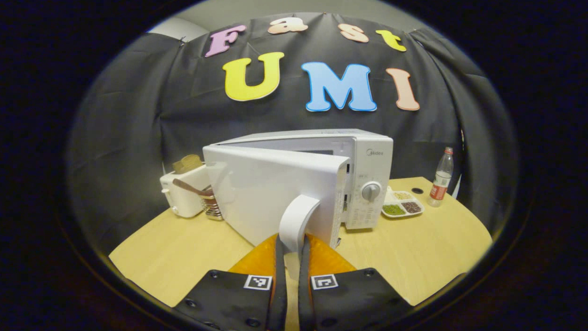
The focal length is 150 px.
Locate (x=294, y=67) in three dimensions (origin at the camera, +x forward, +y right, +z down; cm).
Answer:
(60.2, 0.7, -55.6)

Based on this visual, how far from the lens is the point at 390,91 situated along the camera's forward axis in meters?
0.591

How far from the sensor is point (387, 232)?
31.3 centimetres

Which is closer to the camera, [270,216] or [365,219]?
[270,216]

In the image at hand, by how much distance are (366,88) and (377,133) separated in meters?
0.266

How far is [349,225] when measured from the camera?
0.337 metres

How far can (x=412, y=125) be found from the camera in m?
0.617

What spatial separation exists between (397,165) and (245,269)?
84.2cm

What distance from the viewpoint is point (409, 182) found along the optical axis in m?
0.571

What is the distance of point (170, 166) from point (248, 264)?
1001 millimetres

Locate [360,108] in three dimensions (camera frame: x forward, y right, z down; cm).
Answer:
(63.3, 32.3, -31.5)

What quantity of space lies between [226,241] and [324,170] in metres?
0.380

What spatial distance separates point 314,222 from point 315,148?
20.3 centimetres

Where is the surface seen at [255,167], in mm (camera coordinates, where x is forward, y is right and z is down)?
(175, -46, 3)

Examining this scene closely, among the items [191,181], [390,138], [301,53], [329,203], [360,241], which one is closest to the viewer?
[329,203]

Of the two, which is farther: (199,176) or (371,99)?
(371,99)

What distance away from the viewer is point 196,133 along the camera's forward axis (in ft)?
2.274

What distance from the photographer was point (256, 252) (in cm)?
9.8

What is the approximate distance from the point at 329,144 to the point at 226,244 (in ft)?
1.267

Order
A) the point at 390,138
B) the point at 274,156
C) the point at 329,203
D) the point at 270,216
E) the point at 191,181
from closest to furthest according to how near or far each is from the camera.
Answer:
the point at 329,203 < the point at 274,156 < the point at 270,216 < the point at 390,138 < the point at 191,181

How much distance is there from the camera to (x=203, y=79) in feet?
2.024

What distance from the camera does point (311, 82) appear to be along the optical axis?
0.619 m

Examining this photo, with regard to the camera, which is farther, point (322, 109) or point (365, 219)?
point (322, 109)
